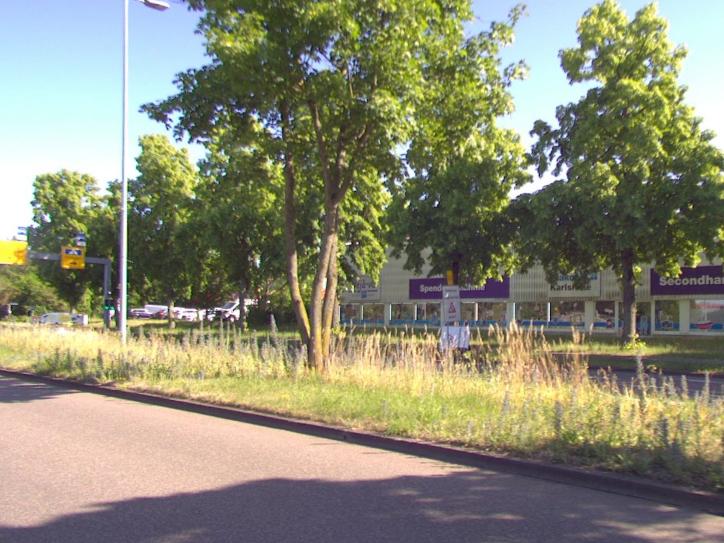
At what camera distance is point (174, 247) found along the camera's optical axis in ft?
170

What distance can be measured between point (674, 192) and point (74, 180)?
62.2m

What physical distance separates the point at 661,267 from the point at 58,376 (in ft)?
85.7

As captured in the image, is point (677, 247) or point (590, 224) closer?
point (590, 224)

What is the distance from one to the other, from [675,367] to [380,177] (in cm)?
1377

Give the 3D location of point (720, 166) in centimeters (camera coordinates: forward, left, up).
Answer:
(2245, -1379, 398)

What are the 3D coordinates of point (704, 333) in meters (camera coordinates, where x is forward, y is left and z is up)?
(31.18, -18.42, -3.22)

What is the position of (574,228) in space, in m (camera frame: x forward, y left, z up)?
(27.40, -9.72, 1.96)

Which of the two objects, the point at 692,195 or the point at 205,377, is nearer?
the point at 205,377

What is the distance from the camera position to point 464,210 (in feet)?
94.1

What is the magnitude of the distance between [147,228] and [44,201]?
20.0 m

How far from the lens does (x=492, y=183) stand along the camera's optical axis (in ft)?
95.8

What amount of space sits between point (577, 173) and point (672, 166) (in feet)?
13.8

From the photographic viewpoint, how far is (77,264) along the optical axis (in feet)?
168

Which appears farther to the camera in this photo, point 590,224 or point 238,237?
point 238,237

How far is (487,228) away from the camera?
104 feet

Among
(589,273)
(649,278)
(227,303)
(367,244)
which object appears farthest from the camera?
(227,303)

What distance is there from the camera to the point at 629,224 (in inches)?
856

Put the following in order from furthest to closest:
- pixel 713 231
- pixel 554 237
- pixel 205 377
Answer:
1. pixel 554 237
2. pixel 713 231
3. pixel 205 377

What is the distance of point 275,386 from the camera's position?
10.4m

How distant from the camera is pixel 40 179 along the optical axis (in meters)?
68.5

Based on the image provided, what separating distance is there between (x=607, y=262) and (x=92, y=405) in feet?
83.5

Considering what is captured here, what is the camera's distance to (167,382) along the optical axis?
38.3ft
